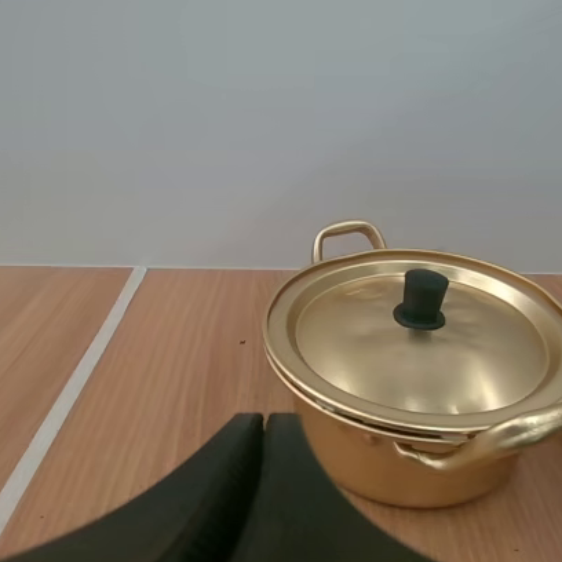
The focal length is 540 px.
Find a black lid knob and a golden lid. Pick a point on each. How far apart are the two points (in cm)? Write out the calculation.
Black lid knob: at (418, 311), depth ≈ 27.6 cm
Golden lid: at (360, 342), depth ≈ 27.4 cm
Difference across the image ≈ 3.4 cm
Depth difference = 27.6 - 27.4 = 0.2 cm
Total distance = sqrt(difference across the image^2 + depth difference^2) = sqrt(3.4^2 + 0.2^2) = 3.4 cm
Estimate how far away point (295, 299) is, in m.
0.310
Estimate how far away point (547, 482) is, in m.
0.290
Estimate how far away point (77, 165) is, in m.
0.442
